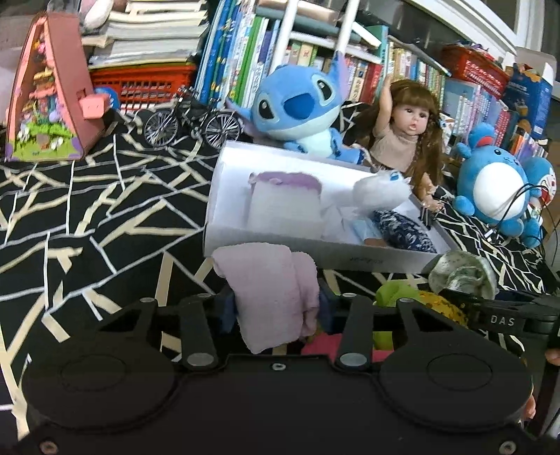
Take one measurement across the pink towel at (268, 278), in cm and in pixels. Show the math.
Real size ≈ 5.5 cm
Edge pixels: (257, 242), (288, 343)
Size in pixels = sqrt((288 - 257)^2 + (343 - 242)^2) = 106 px
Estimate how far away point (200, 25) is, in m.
0.342
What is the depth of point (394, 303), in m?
0.167
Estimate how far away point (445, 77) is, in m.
0.554
